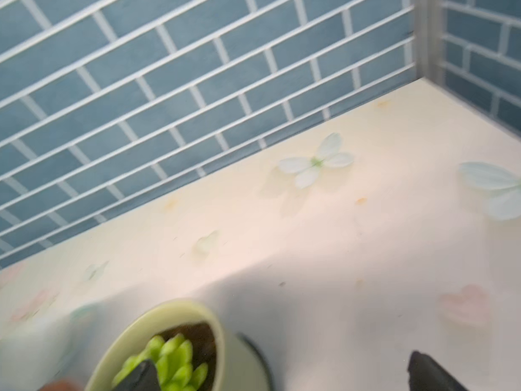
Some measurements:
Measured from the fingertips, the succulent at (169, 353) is 0.12 m away.
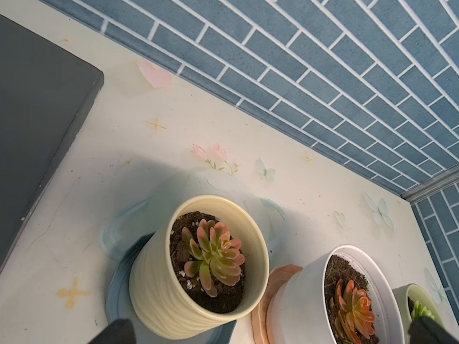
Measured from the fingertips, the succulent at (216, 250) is 0.17 m away.
